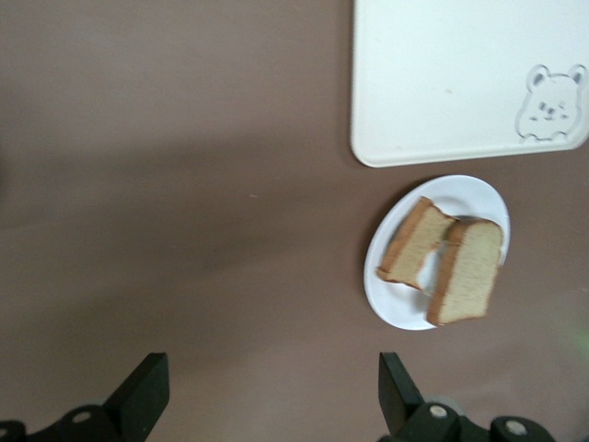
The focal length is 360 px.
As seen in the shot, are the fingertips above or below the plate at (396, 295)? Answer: The fingertips appear below the plate at (396, 295) in the shot.
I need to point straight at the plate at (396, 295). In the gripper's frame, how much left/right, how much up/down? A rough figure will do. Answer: The in-plane displacement from the gripper axis to the plate at (396, 295) amounts to 14 cm right and 6 cm down.
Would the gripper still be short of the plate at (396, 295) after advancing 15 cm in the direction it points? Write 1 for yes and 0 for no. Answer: 1
